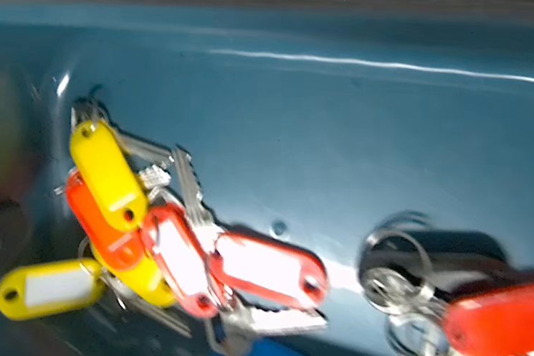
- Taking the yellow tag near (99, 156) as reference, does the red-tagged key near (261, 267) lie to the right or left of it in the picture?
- right
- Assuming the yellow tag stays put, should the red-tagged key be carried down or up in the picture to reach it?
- up
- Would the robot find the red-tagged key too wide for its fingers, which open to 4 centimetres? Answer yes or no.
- no
